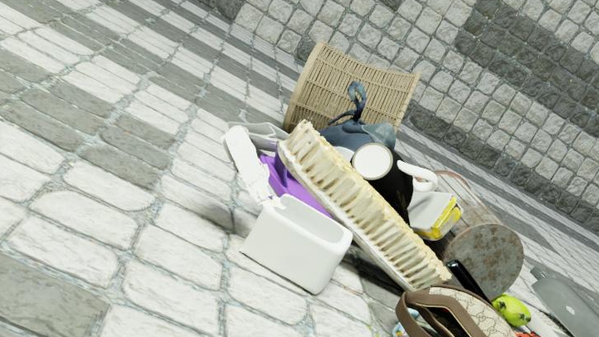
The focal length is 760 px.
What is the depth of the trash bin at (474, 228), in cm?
111.2
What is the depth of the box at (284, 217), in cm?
79.8
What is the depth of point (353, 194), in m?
0.873
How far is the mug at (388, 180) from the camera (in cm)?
98.0
